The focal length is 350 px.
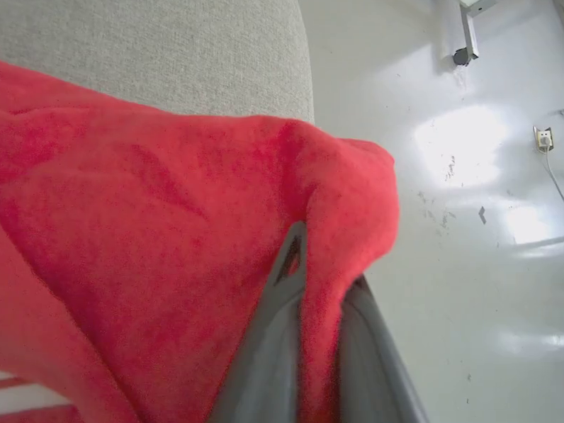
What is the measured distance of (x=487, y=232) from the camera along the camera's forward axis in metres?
1.207

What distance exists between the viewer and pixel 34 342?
0.103m

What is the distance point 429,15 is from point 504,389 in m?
1.302

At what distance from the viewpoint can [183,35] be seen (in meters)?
0.221

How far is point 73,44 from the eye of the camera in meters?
0.180

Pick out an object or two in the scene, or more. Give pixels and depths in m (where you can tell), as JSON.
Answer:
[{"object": "shirt", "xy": [62, 194]}, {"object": "garment", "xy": [98, 229], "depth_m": 0.116}]

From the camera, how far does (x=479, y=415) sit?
99.0 cm

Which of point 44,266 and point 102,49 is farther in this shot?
point 102,49

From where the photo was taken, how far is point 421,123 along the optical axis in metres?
1.083

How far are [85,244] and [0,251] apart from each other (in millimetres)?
23

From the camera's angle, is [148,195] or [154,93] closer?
[148,195]

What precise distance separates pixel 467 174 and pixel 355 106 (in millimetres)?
554

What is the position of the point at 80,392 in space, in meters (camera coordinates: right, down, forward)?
(-0.056, 0.051, 0.102)

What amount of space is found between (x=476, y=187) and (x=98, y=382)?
135.0 cm

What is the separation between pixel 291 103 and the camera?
0.281m

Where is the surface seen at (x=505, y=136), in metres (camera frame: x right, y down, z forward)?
(0.949, -0.318, 1.413)

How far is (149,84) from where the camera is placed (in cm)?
20.2

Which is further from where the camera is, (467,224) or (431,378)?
(467,224)
